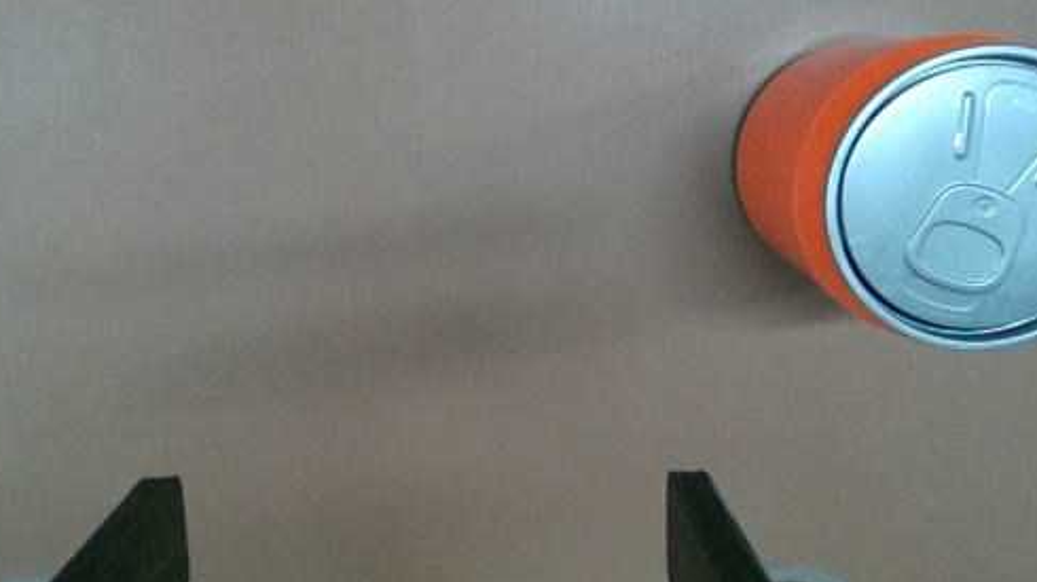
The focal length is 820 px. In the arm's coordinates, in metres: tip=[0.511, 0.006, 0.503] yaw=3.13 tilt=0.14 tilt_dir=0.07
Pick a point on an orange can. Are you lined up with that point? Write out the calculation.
Orange can: pixel (942, 195)
Where the gripper would land: (547, 182)
Gap right in the image ≈ 0.223 m
Gap up in the image ≈ 0.017 m
Image right, in the arm's axes = (cos(yaw), sin(yaw)) = (cos(3.13), sin(3.13)) = (-1.000, 0.012)
Image up, in the arm's axes = (-sin(yaw), cos(yaw)) = (-0.012, -1.000)
Move = gap right × image right + gap up × image up = 0.223 × (-1.000, 0.012) + 0.017 × (-0.012, -1.000) = (-0.223, -0.014) m
Goal = tip + move = (0.511, 0.006) + (-0.223, -0.014) = (0.288, -0.008) m
Distance to move = √((-0.223)² + (-0.014)²) = 0.223 m
Lined up (within 0.02 m)? 0.223 ≥ 0.02, so no
